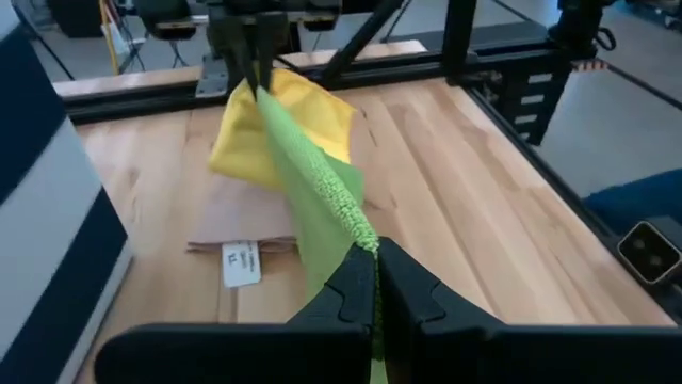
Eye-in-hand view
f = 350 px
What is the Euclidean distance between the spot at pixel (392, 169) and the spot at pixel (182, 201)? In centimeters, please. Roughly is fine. 27 centimeters.
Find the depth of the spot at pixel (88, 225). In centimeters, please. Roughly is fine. 28 centimeters.
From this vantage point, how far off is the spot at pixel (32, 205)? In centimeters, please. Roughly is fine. 22 centimeters.
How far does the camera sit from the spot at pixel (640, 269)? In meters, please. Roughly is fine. 0.31 meters.
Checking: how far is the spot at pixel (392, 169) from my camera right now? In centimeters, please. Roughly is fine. 45 centimeters.
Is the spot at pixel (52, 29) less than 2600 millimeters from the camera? No.
